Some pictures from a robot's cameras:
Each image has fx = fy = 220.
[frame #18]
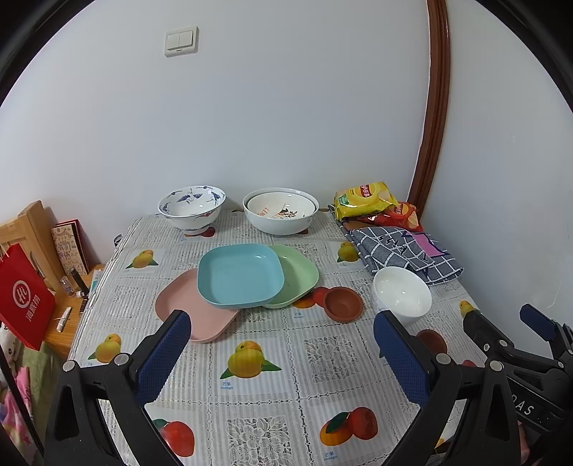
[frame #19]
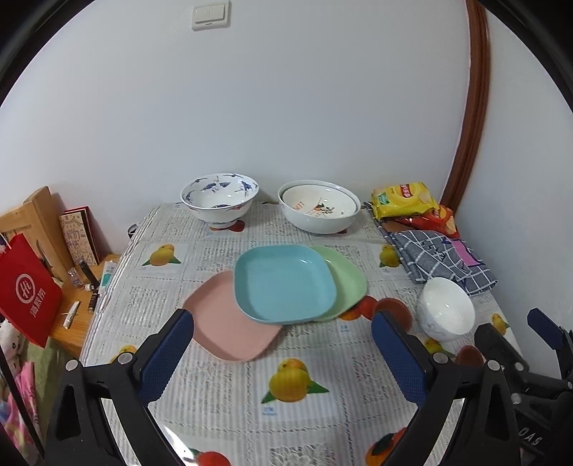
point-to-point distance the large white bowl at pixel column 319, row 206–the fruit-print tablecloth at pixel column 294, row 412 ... 475 mm
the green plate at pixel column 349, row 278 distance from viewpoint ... 393 mm
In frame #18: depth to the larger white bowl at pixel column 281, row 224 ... 490 mm
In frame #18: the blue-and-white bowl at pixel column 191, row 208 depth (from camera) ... 584 mm
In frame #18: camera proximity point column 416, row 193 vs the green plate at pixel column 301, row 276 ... the green plate at pixel column 301, row 276
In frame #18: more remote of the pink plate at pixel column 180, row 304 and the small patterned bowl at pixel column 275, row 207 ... the small patterned bowl
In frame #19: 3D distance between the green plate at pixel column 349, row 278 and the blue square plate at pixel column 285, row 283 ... 133 mm
